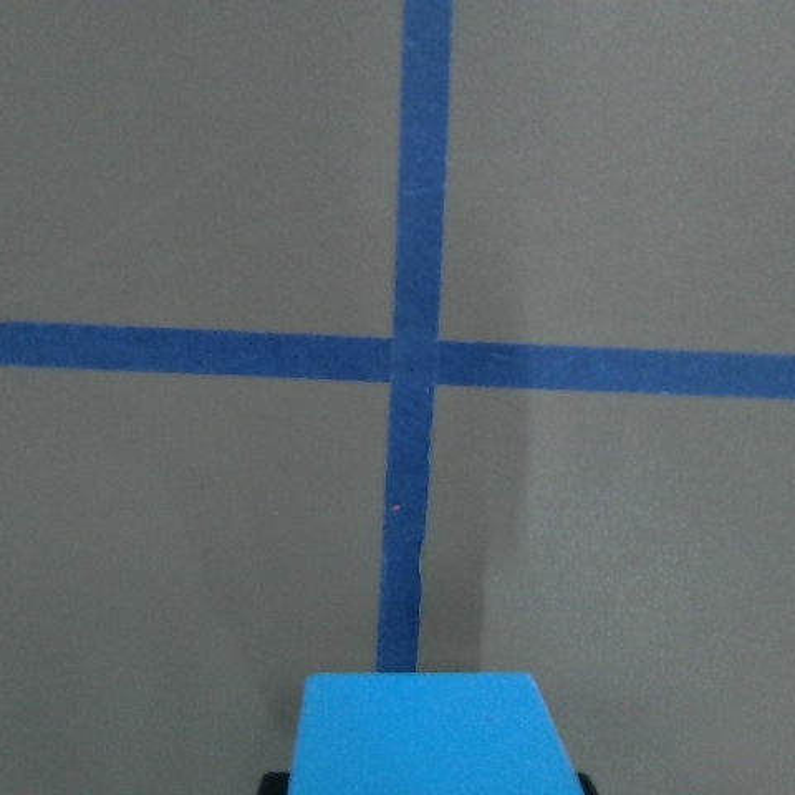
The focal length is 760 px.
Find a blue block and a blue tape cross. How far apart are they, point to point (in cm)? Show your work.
Blue block: at (426, 729), depth ≈ 13.9 cm
Blue tape cross: at (416, 356), depth ≈ 16.8 cm
Difference across the image ≈ 6.9 cm
Depth difference = 16.8 − 13.9 = 2.9 cm
Distance = √(difference across the image² + depth difference²) = √(6.9² + 2.9²) = 7.5 cm
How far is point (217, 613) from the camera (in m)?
0.18
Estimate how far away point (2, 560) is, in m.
0.18
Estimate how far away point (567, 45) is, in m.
0.15
